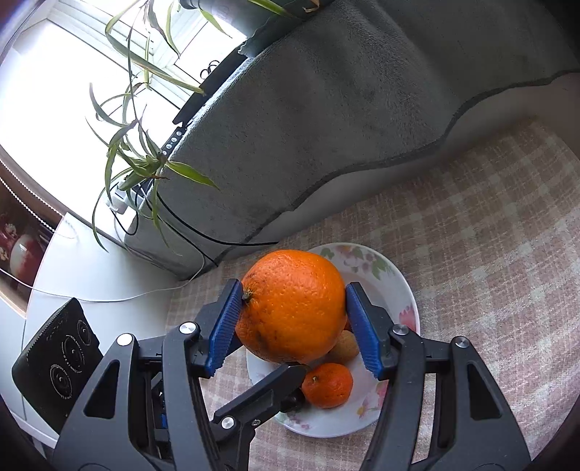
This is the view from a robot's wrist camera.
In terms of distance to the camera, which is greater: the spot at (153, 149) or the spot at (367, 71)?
the spot at (153, 149)
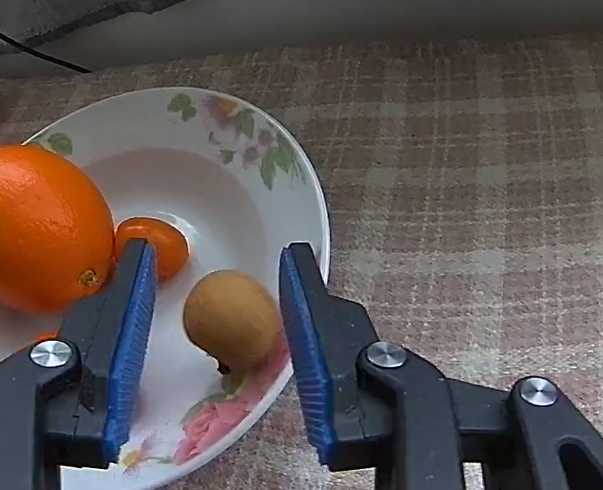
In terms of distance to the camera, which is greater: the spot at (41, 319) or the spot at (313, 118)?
the spot at (313, 118)
